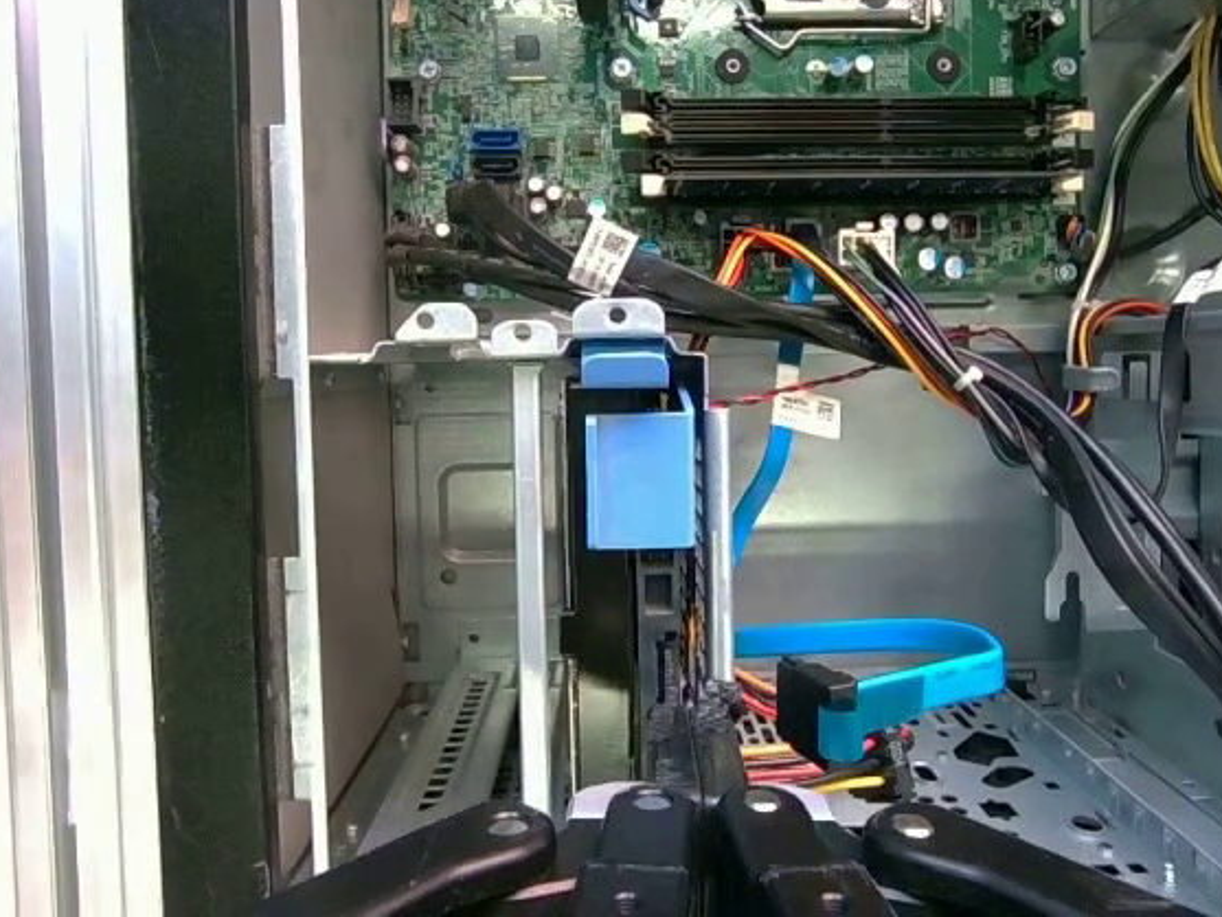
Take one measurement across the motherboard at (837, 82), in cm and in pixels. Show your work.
Actual size ~ 24.0 cm
Opposite edges: (389, 82), (1080, 82)
Apparent size = 1080 - 389 = 691 px
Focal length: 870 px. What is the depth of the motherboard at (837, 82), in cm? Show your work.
Distance from the camera = focal length * actual size / apparent size = 870 * 24.0 / 691 = 30.2 cm
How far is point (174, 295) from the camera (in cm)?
14.5
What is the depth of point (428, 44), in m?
0.297
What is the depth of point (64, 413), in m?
0.319
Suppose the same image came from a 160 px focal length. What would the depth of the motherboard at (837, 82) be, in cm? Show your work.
Distance from the camera = focal length * actual size / apparent size = 160 * 24.0 / 691 = 5.6 cm
